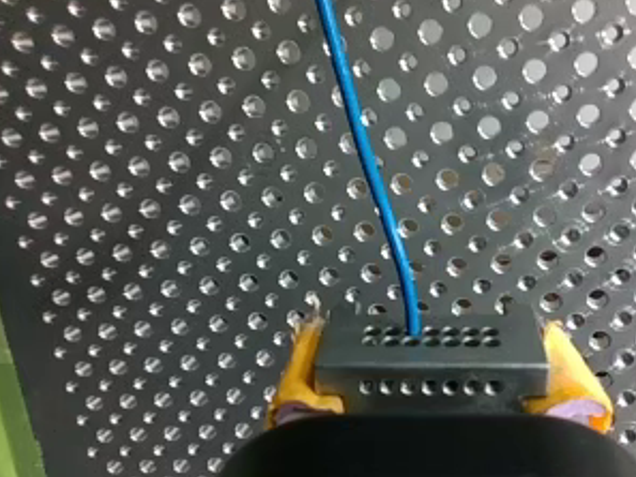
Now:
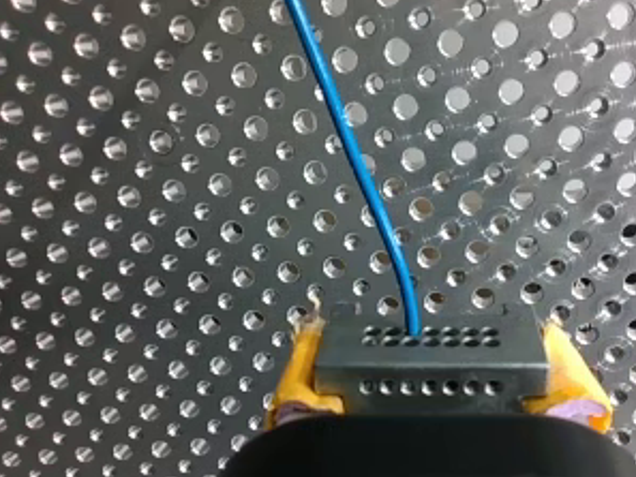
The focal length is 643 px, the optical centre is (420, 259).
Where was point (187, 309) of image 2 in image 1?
[237, 306]
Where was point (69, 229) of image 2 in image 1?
[134, 233]
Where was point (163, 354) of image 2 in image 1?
[214, 345]
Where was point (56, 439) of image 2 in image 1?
[113, 420]
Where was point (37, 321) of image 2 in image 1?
[101, 313]
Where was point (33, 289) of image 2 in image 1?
[99, 284]
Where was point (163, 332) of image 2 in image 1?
[215, 326]
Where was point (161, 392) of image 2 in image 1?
[211, 380]
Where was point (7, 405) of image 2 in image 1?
[70, 388]
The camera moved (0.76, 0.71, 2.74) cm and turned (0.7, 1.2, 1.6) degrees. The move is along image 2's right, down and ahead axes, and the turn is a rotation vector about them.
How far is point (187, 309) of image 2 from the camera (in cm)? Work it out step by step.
Match in image 1: (237, 306)
Lens distortion: small
Corrected for the turn = (237, 306) rotated by (-0.7, -1.2, -1.6) degrees = (224, 320)
Shift in x = 224 - 187 = 37 px
Pixels from centre = 224 - 420 = -196 px
Depth = (focal length * move right - pixels from centre * move ahead) / shift = (643 * 0.76 - (-196) * 2.74) / 37 = (488.68 - (-537.04)) / 37 = 1025.72 / 37 = 27.7 cm
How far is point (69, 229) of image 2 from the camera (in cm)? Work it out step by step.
Match in image 1: (134, 233)
Lens distortion: small
Corrected for the turn = (134, 233) rotated by (-0.7, -1.2, -1.6) degrees = (117, 249)
Shift in x = 117 - 69 = 48 px
Pixels from centre = 117 - 420 = -303 px
Depth = (focal length * move right - pixels from centre * move ahead) / shift = (643 * 0.76 - (-303) * 2.74) / 48 = (488.68 - (-830.22)) / 48 = 1318.9 / 48 = 27.5 cm
